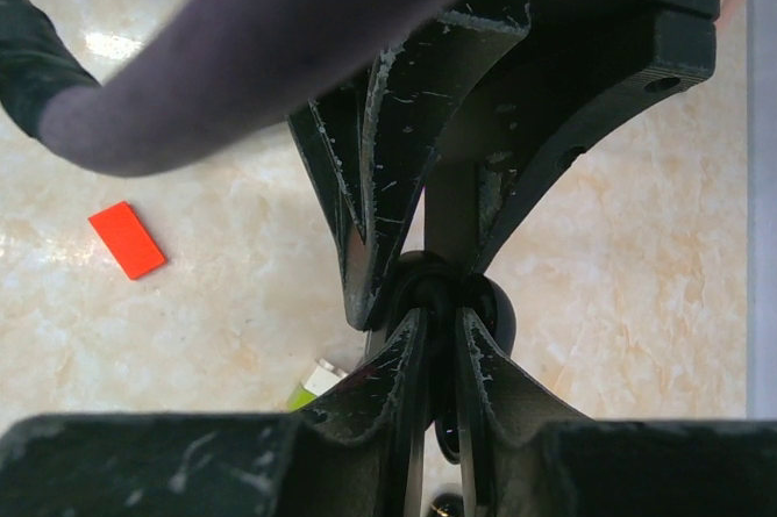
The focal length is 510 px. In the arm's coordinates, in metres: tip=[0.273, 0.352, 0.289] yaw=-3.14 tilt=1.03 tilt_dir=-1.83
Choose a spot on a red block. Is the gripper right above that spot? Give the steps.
Red block: at (115, 222)
Going straight down, the gripper lands at: (442, 317)
Gap right in the picture ≈ -0.135 m
Gap up in the picture ≈ 0.057 m
Picture right, in the arm's axes = (cos(yaw), sin(yaw)) = (cos(-3.14), sin(-3.14)) = (-1.000, -0.002)
Picture up, in the arm's axes = (-sin(yaw), cos(yaw)) = (0.002, -1.000)
Move = gap right * picture right + gap up * picture up = -0.135 * (-1.000, -0.002) + 0.057 * (0.002, -1.000) = (0.135, -0.057) m
New position = tip + move = (0.273, 0.352) + (0.135, -0.057) = (0.408, 0.295) m
Distance to move = sqrt(0.135^2 + (-0.057)^2) = 0.147 m
Lined up (within 0.02 m)? 0.147 >= 0.02, so no
